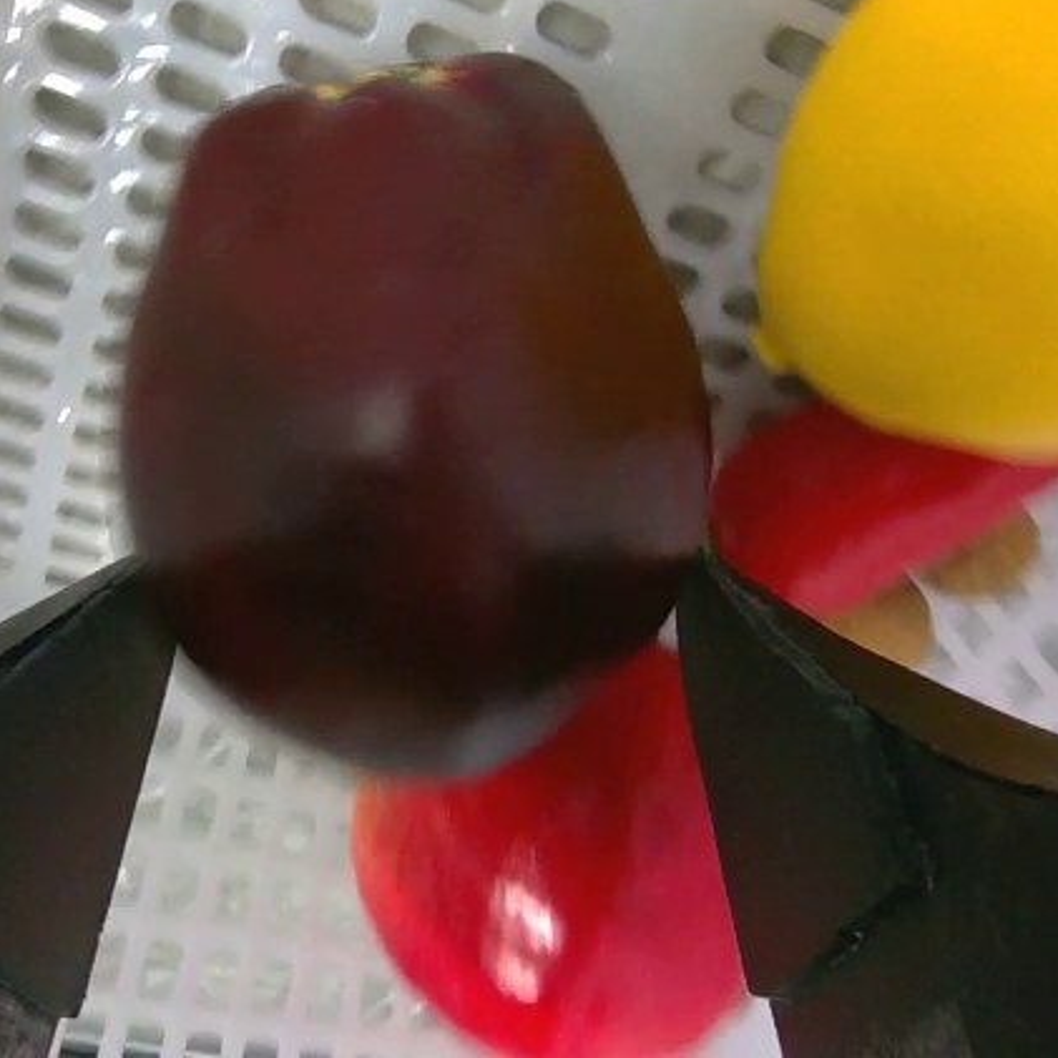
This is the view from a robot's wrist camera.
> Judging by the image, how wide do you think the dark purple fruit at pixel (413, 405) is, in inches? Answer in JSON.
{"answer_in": 3.0}
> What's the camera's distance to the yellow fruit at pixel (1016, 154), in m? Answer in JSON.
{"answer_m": 0.098}
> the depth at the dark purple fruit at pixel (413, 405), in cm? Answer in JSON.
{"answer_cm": 10.4}
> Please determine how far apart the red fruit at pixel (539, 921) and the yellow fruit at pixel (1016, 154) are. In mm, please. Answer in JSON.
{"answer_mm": 118}
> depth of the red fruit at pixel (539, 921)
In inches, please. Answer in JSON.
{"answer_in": 5.7}
